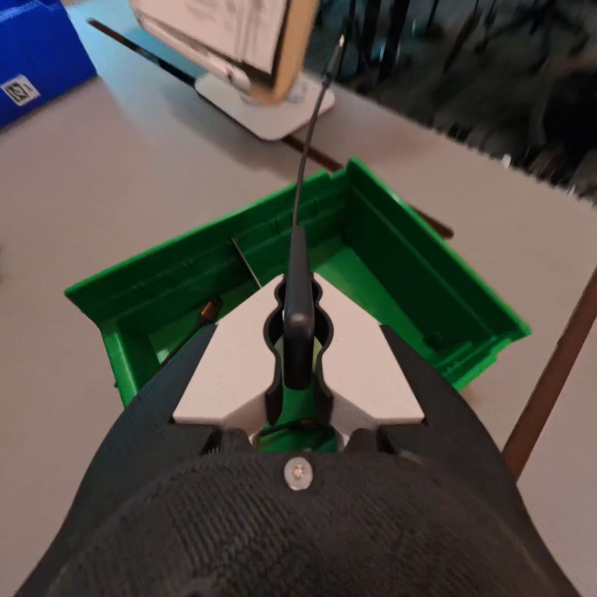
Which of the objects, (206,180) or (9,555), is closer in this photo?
(9,555)

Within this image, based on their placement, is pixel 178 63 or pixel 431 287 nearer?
pixel 431 287

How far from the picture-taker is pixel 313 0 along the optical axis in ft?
0.771

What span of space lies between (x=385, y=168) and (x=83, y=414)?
19.18 inches

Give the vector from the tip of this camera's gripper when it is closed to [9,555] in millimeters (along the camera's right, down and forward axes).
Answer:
(-248, 235, 62)

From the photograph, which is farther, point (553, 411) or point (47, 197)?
point (47, 197)

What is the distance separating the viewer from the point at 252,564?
0.039 m

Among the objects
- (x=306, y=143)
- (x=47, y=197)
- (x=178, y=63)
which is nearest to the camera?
(x=306, y=143)

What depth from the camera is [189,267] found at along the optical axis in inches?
9.38

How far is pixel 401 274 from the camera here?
0.262 m

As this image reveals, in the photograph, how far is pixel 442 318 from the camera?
0.782 ft

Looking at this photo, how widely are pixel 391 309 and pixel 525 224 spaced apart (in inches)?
8.99

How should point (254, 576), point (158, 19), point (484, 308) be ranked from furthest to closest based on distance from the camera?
point (158, 19), point (484, 308), point (254, 576)

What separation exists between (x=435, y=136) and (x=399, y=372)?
47.5 cm

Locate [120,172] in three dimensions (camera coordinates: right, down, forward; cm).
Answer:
(-27.4, -19.4, 38.5)

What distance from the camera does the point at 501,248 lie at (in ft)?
1.050

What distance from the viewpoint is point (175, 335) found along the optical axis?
0.283 meters

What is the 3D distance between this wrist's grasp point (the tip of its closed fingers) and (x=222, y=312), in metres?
0.170

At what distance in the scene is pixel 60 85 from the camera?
455 millimetres

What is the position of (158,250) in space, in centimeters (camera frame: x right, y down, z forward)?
(-11.6, -4.0, 20.7)

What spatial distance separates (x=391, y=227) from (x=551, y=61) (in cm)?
265.8

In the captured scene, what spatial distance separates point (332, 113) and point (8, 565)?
0.660 meters

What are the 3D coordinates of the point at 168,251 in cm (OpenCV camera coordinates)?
(-11.1, -4.0, 21.3)

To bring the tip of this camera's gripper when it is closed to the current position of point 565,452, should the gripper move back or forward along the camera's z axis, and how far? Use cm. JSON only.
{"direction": "forward", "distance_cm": 8.5}

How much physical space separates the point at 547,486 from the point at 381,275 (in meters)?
0.246

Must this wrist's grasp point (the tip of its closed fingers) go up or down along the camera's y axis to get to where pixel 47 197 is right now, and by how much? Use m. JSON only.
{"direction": "up", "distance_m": 0.134}

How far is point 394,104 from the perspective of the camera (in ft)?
5.165
